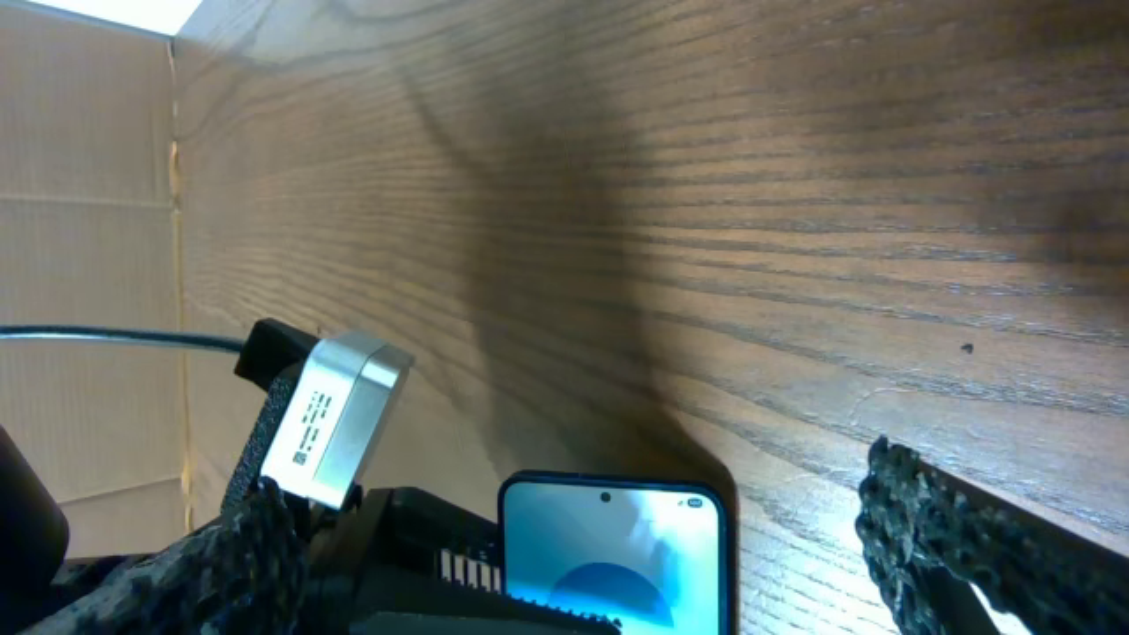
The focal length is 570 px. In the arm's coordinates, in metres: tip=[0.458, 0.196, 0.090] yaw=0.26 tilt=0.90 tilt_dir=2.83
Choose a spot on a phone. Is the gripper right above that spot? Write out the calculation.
Phone: at (613, 540)
Going straight down, the gripper lands at: (807, 442)
Gap right in the image ≈ -0.052 m
Gap up in the image ≈ -0.036 m
Image right, in the arm's axes = (cos(yaw), sin(yaw)) = (cos(0.26), sin(0.26)) = (0.966, 0.257)
Image up, in the arm's axes = (-sin(yaw), cos(yaw)) = (-0.257, 0.966)
Move = gap right × image right + gap up × image up = -0.052 × (0.966, 0.257) + (-0.036) × (-0.257, 0.966) = (-0.041, -0.048) m
Goal = tip + move = (0.458, 0.196) + (-0.041, -0.048) = (0.417, 0.148) m
Length of the move = √((-0.041)² + (-0.048)²) = 0.063 m
Lined up (within 0.02 m)? 0.063 ≥ 0.02, so no
